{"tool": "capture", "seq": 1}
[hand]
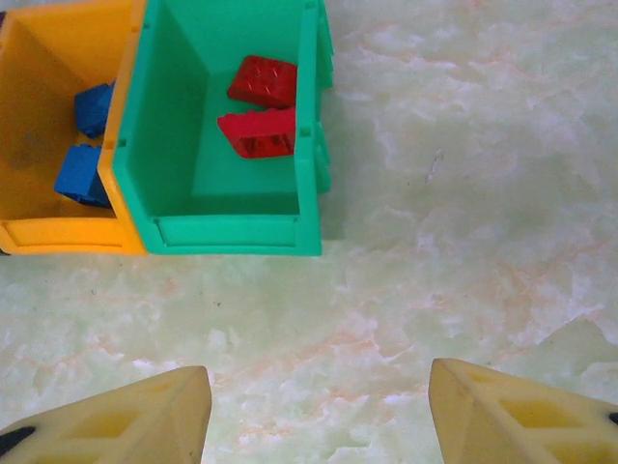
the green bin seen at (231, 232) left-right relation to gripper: left
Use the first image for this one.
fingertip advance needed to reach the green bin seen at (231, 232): 14.8 centimeters
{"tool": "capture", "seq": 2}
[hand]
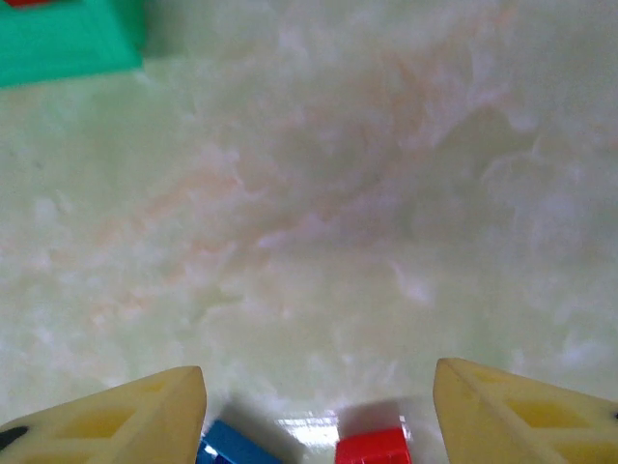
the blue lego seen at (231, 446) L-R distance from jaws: 3.8 centimeters left
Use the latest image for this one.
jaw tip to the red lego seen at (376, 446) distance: 9.8 centimeters
